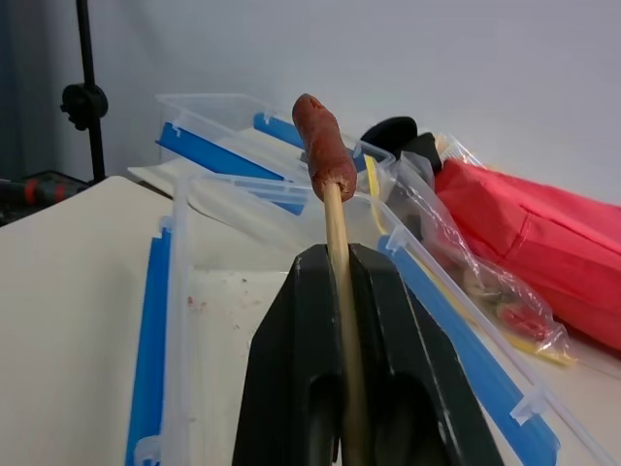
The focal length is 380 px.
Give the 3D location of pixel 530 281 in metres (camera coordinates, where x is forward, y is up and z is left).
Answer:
(0.285, -0.034, -0.166)

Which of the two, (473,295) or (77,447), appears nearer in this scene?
(77,447)

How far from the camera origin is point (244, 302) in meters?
0.227

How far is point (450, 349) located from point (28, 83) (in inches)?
40.75

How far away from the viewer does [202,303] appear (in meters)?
0.217

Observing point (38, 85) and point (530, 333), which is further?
point (38, 85)

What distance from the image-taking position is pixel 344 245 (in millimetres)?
92

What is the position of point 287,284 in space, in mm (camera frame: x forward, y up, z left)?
(74, -9, 4)

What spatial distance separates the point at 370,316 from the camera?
0.067 metres

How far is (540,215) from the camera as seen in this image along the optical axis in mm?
277

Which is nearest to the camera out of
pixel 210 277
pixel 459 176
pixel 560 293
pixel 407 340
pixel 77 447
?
pixel 407 340

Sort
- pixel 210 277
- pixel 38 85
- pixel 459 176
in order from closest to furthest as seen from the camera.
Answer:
pixel 210 277, pixel 459 176, pixel 38 85

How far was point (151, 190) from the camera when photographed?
1.029 ft

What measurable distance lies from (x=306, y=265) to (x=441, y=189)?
31.0cm

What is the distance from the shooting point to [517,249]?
279 millimetres

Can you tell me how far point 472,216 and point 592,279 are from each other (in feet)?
0.304

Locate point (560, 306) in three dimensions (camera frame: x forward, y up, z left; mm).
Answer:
(290, -54, -192)

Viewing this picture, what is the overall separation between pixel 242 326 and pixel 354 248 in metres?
0.137

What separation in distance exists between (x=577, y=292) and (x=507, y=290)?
0.165 ft

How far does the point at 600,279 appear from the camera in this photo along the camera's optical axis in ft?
0.860

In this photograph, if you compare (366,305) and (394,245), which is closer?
(366,305)

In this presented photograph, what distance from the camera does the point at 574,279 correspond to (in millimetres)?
269

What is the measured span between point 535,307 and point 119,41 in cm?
88.7
